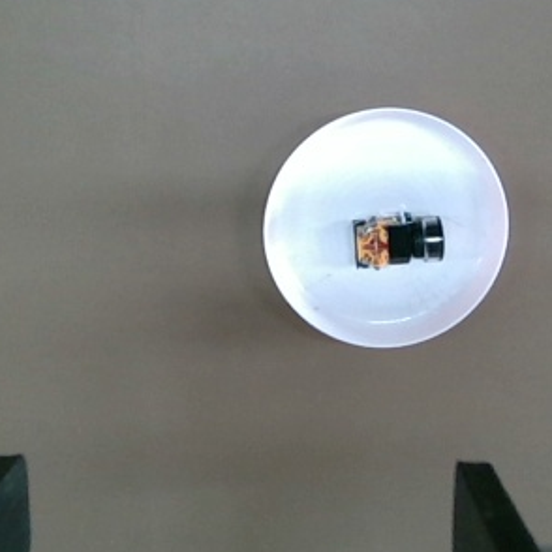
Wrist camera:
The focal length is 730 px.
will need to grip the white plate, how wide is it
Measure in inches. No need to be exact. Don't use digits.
seven inches
